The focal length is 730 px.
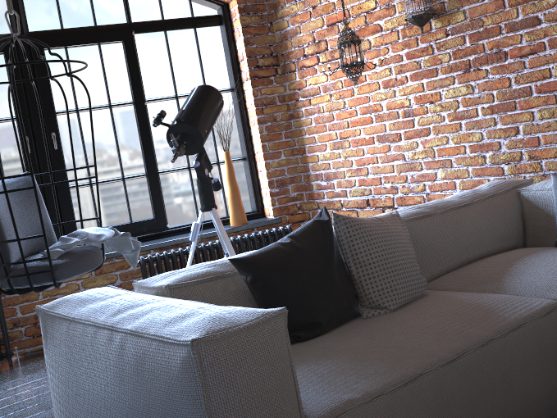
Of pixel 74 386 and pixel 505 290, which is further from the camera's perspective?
pixel 505 290

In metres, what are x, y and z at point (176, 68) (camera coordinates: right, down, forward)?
(-5.84, -8.11, 42.08)

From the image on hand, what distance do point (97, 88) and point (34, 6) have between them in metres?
5.48

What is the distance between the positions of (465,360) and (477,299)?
0.45m

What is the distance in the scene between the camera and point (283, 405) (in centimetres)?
169

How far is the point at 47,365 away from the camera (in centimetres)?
234

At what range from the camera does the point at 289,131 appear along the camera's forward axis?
5285 millimetres

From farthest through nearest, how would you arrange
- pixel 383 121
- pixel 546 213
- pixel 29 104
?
pixel 29 104
pixel 383 121
pixel 546 213

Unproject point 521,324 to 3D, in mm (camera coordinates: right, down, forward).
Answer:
(761, 364, 2251)

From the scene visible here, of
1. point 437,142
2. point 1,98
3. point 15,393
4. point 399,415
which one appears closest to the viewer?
point 399,415

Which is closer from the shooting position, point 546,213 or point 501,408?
point 501,408

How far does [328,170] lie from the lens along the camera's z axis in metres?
5.04

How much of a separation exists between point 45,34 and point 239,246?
1.95 m

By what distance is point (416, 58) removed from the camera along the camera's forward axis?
4.20 meters

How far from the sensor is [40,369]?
428 centimetres

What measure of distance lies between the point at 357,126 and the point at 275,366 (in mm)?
3209

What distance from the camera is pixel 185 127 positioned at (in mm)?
4090

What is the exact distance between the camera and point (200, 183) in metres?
4.27

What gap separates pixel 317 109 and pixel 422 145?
3.18 feet

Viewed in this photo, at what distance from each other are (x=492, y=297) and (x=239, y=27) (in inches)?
130

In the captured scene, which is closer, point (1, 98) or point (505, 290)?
point (505, 290)

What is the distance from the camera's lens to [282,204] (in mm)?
5289

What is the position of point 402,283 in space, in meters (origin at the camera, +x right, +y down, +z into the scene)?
(0.44, 0.26, 2.55)
